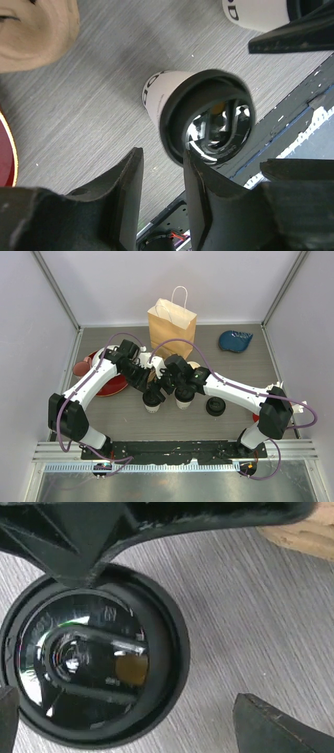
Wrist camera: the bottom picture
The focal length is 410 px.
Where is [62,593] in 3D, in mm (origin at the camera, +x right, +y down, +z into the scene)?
(-46, -15, 178)

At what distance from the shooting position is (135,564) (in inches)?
11.95

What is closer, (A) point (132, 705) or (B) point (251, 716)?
(B) point (251, 716)

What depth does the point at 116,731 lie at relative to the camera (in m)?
0.18

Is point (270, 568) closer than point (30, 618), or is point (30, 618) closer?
point (30, 618)

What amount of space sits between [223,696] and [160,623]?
0.443ft

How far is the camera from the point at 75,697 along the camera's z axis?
0.576 feet

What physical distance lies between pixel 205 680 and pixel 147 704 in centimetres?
12.5

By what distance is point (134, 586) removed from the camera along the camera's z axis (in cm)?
17.9

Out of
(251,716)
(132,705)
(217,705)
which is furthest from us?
(217,705)

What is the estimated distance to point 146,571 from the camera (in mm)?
303

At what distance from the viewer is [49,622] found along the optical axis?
0.582 feet

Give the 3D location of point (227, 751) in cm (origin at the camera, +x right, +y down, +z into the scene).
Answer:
(4.3, 8.9, 29.4)

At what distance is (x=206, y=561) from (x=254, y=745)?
0.20 meters

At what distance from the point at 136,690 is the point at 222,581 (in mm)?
149

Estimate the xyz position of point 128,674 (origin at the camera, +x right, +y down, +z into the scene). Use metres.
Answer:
(-0.017, 0.020, 0.175)

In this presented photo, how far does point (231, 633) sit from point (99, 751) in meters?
0.13

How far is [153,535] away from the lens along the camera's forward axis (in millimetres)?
92

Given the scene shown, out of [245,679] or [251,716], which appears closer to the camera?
[251,716]

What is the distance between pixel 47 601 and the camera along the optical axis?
0.18 meters

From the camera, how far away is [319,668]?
295 millimetres

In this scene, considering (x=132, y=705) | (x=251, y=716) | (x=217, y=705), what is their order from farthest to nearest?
(x=217, y=705), (x=132, y=705), (x=251, y=716)

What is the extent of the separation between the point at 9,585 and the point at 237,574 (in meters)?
0.17
